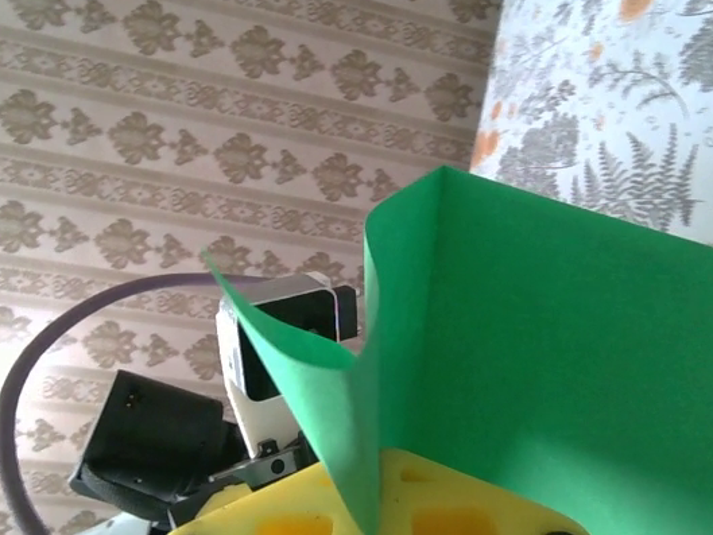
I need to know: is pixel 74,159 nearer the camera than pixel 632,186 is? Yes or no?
no
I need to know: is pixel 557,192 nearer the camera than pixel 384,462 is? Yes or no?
no
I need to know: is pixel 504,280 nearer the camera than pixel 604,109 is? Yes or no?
yes
